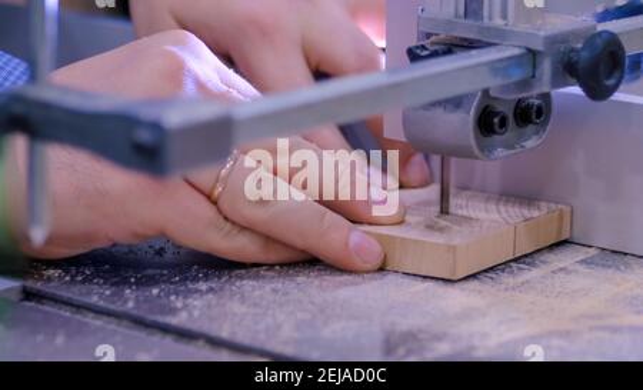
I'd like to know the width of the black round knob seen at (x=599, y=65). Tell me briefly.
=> Close to 3.0 centimetres.
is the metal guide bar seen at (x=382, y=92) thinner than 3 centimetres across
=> yes
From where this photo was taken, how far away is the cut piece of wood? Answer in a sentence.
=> Its depth is about 82.0 centimetres.
